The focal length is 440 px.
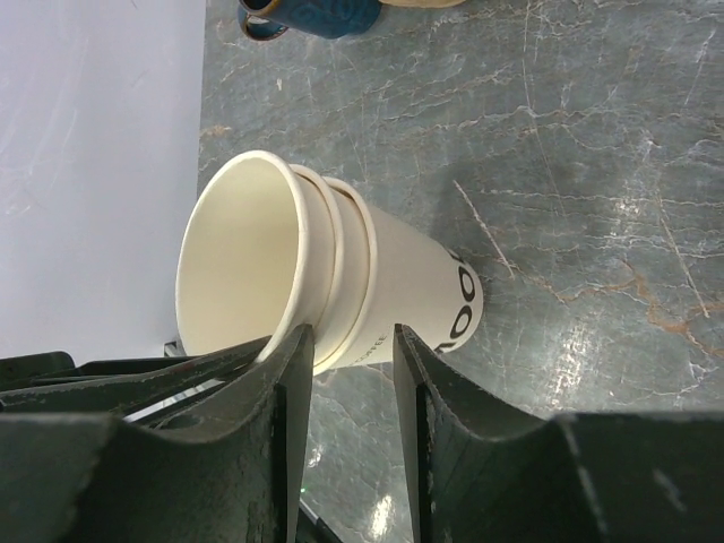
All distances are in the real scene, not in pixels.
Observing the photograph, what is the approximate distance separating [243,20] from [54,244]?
1.240ft

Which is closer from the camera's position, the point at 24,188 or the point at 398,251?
the point at 398,251

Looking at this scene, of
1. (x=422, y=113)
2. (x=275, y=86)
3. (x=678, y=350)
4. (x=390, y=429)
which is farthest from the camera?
(x=275, y=86)

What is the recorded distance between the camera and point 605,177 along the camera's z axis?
211 mm

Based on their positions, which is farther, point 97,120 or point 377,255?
point 97,120

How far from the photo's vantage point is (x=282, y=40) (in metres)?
0.37

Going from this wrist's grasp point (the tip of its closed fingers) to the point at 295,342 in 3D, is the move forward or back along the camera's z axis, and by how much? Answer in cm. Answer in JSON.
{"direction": "back", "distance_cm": 2.3}

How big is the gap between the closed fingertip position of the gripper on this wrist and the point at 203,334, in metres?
0.08

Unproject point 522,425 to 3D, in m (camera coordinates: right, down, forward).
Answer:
(0.025, 0.024, 0.069)

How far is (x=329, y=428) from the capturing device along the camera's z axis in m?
0.39

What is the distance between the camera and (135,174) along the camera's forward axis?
21.24 inches

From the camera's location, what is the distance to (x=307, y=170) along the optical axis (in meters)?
0.15

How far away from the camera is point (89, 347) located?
0.58 m

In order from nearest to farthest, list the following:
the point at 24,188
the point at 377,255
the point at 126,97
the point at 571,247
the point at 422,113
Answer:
the point at 377,255 < the point at 571,247 < the point at 422,113 < the point at 24,188 < the point at 126,97

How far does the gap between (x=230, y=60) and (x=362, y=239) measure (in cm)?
36.8

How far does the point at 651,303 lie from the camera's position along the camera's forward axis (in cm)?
20.4

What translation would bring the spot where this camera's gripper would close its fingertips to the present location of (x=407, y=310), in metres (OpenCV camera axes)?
(0.022, -0.005, 0.036)

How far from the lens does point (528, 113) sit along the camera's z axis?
0.23 metres

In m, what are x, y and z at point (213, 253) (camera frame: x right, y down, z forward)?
(-0.067, -0.008, 0.201)

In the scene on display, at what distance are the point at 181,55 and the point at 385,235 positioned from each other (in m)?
0.49

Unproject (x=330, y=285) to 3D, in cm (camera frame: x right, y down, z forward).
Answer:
(-1.0, 0.4, 14.6)

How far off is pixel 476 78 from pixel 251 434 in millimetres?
245

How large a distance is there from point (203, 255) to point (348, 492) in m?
0.28

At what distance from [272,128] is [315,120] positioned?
0.202ft

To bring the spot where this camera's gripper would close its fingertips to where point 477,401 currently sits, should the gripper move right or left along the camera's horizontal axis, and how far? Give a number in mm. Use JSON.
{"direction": "right", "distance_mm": 24}

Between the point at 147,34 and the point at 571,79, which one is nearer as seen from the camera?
the point at 571,79

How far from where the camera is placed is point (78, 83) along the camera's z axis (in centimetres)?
46.8
